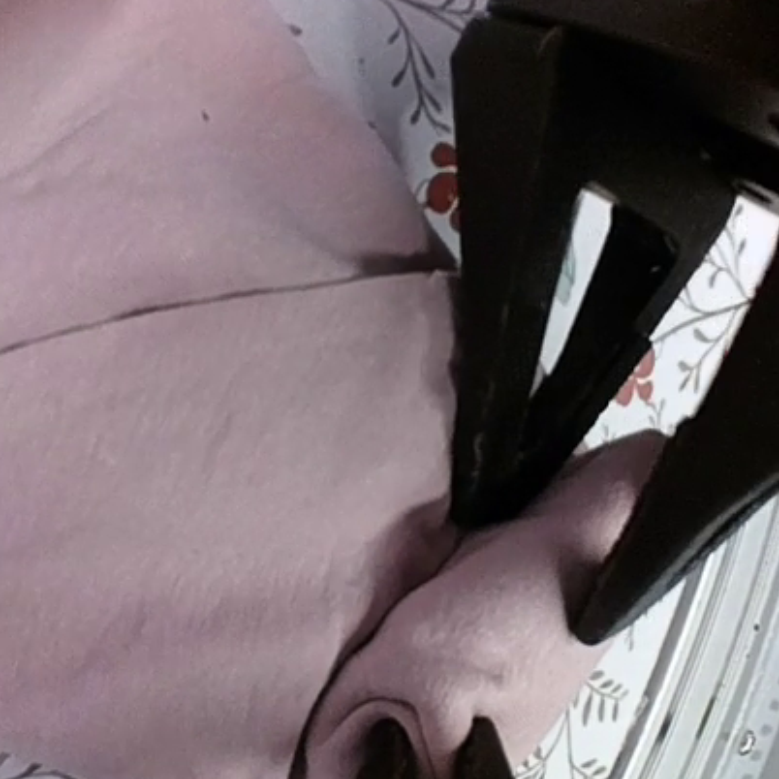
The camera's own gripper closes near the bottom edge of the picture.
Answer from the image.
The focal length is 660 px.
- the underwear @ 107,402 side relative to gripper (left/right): left
